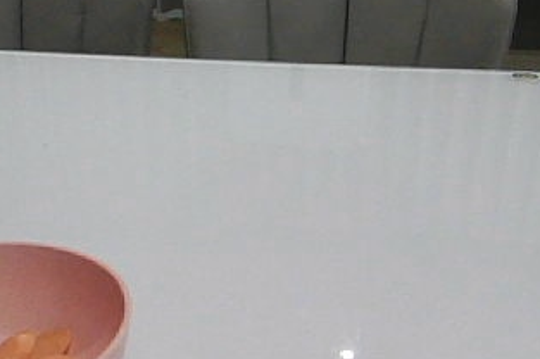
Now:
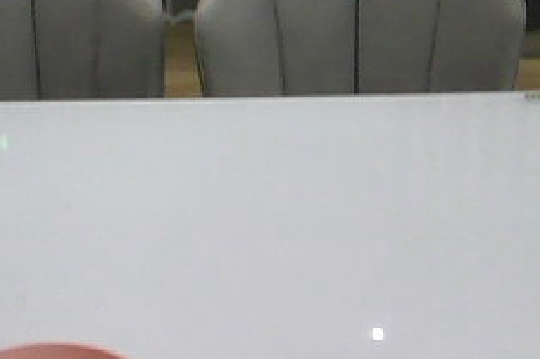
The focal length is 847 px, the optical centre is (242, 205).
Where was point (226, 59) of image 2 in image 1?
[214, 32]
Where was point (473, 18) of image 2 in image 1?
[464, 7]
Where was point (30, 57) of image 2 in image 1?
[14, 21]
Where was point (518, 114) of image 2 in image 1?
[506, 89]
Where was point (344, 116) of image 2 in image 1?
[331, 81]
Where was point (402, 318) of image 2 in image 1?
[382, 259]
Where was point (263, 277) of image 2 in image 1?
[241, 215]
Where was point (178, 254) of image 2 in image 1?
[155, 191]
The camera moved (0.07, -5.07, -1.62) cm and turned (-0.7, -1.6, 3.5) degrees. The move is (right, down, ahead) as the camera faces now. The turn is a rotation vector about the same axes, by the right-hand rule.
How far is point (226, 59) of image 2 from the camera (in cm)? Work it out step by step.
Same point in image 1: (214, 32)
Lens distortion: small
With the camera's turn undone = (214, 32) rotated by (0.7, 1.6, -3.5) degrees = (227, 23)
Shift in y = 23 - 59 = -36 px
Pixels from centre = 23 - 205 = -182 px
Depth = (focal length * move down - pixels from centre * move ahead) / shift = (847 * (-5.07) - (-182) * (-1.62)) / (-36) = (-4294.29 - 294.84) / (-36) = -4589.13 / (-36) = 127.5 cm
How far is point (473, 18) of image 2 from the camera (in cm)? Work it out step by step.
Same point in image 1: (464, 7)
Lens distortion: small
With the camera's turn undone = (464, 7) rotated by (0.7, 1.6, -3.5) degrees = (477, -20)
Shift in y = -20 - 18 = -38 px
Pixels from centre = -20 - 205 = -225 px
Depth = (focal length * move down - pixels from centre * move ahead) / shift = (847 * (-5.07) - (-225) * (-1.62)) / (-38) = (-4294.29 - 364.5) / (-38) = -4658.79 / (-38) = 122.6 cm
